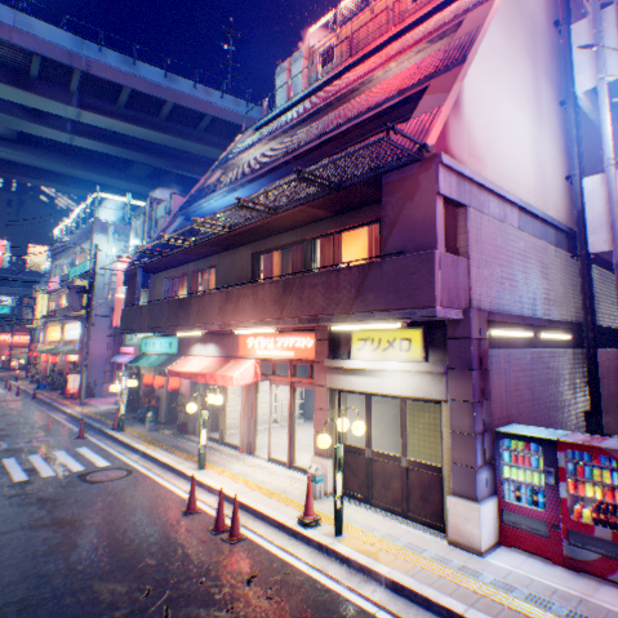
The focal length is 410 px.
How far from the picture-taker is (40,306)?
137 ft

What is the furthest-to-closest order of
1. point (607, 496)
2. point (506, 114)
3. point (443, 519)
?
point (506, 114) > point (443, 519) > point (607, 496)

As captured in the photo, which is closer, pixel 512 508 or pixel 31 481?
pixel 512 508

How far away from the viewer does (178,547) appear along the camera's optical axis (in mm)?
8387

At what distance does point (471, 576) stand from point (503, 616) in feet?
3.28

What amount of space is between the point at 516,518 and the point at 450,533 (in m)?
1.23

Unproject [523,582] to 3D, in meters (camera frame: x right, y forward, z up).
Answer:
(3.37, 6.51, -4.27)

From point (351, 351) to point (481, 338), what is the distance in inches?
125

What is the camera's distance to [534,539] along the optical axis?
7.21 metres

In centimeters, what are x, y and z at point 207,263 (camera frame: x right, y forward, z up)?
(-417, 1731, 192)

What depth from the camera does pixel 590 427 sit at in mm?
11477

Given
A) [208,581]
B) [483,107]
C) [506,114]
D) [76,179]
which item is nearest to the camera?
[208,581]

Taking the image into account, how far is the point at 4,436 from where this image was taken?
1854 centimetres

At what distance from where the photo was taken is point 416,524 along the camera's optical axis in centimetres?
860

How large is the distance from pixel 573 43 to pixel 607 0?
6.45m

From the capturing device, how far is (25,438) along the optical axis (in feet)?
59.9

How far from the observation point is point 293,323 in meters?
10.5

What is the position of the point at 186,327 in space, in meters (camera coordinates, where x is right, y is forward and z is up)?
(-4.37, 15.25, -0.60)

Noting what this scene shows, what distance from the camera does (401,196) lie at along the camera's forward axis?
8.17m

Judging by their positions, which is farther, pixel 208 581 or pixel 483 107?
pixel 483 107

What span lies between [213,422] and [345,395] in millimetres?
9101

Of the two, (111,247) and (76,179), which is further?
(76,179)

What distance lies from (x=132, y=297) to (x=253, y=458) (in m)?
10.8
